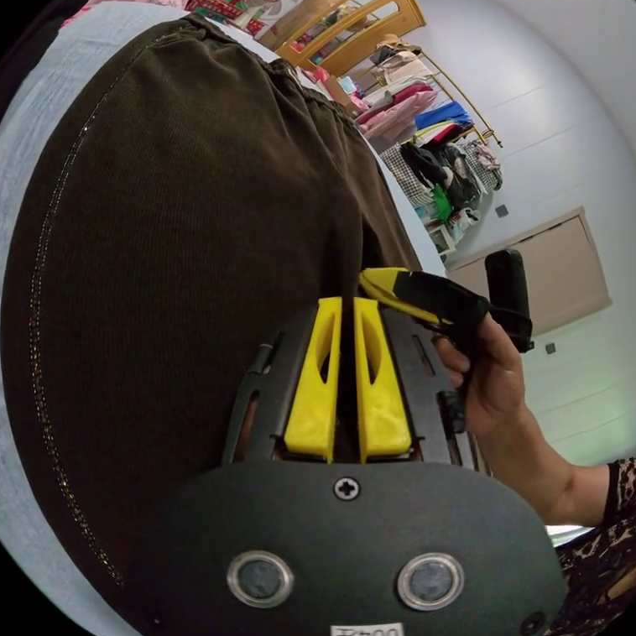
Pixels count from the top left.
- the spot at [410, 409] compared to the spot at [493, 121], nearer: the spot at [410, 409]
- the spot at [483, 286] rearward offset from the spot at [430, 221]: 0.27m
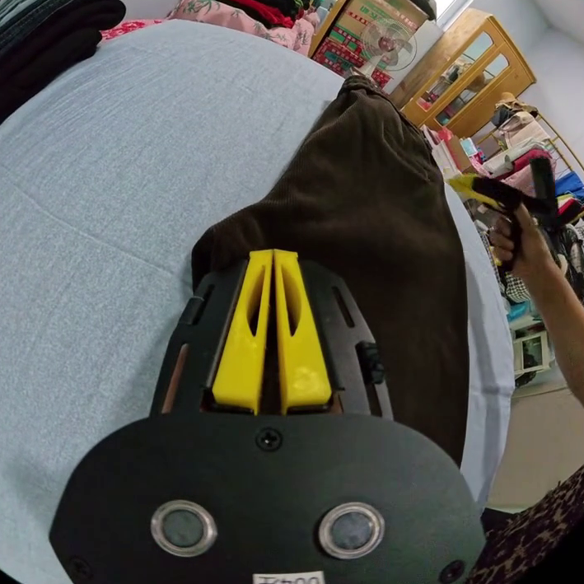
- the spot at [308, 191] compared to the spot at [283, 161], nearer: the spot at [308, 191]
- the spot at [383, 166] rearward offset from the spot at [189, 181]: 0.07m
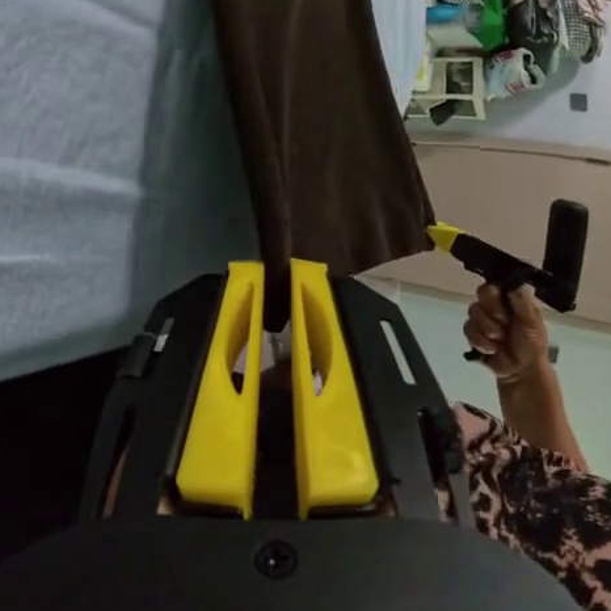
- the spot at [74, 51] compared to the spot at [539, 43], nearer: the spot at [74, 51]
- the spot at [594, 228] rearward offset from the spot at [193, 84]: 1.63m
